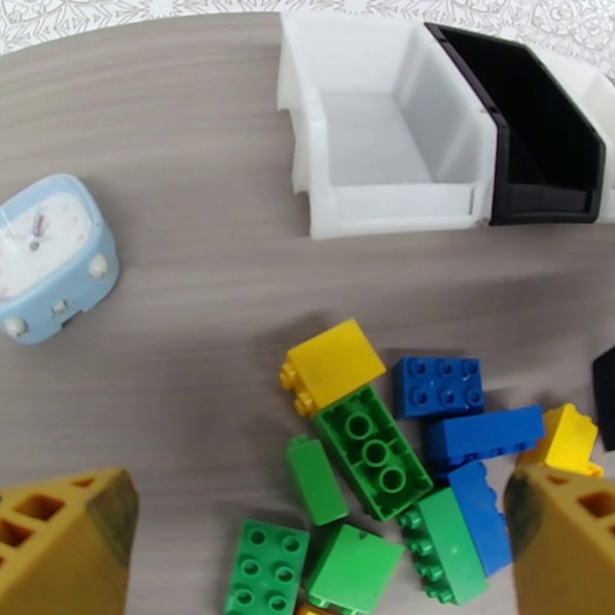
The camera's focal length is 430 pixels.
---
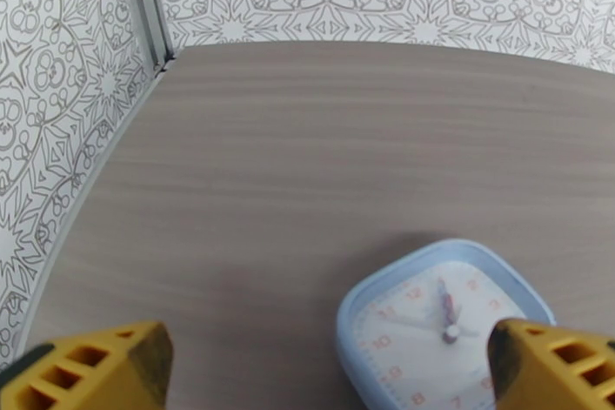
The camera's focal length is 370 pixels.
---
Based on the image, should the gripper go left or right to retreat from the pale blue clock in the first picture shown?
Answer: right
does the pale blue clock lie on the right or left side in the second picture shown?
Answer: right
